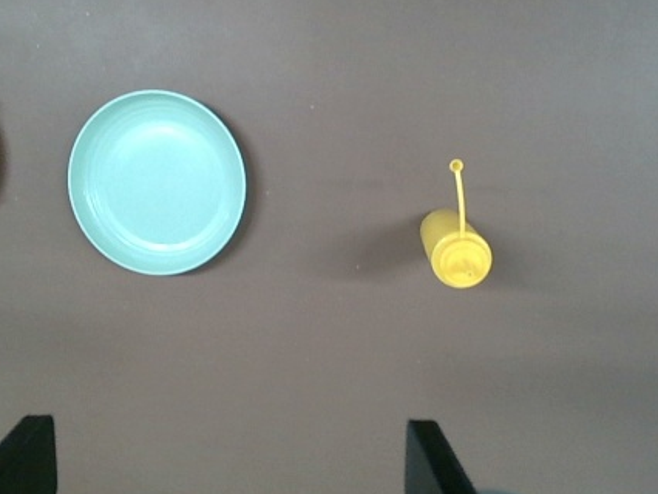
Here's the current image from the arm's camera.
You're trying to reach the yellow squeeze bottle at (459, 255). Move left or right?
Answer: right
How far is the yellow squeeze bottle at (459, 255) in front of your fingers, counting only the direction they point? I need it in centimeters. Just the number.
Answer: 31.0
